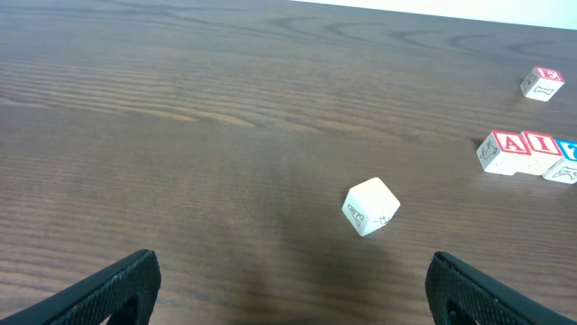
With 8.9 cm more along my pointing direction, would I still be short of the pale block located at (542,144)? Yes
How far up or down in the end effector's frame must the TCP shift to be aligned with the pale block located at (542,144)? Down 3.6 cm
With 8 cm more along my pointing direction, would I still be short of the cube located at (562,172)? Yes
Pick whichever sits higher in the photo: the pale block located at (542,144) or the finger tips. The pale block located at (542,144)
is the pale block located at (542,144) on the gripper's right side Yes
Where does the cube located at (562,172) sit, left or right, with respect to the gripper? Right
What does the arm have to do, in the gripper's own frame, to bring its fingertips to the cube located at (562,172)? Right 26.8 cm, down 6.2 cm, forward 18.2 cm
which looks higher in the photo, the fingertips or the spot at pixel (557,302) The fingertips
